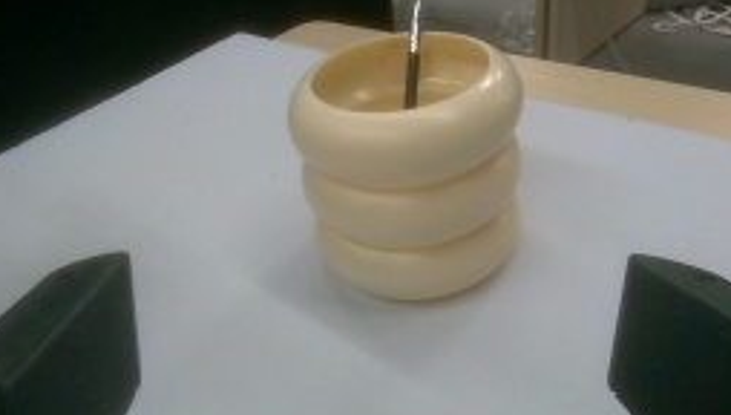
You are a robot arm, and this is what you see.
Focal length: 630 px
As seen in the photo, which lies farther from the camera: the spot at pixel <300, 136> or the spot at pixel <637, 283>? the spot at pixel <300, 136>
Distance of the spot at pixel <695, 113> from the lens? roughly 449 millimeters
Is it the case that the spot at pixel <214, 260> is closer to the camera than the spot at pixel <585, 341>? no
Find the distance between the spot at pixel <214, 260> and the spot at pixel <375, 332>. roughly 112 millimeters
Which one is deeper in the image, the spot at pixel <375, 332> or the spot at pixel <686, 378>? the spot at pixel <375, 332>
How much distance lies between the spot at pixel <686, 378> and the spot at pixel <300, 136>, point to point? roughly 206 millimeters
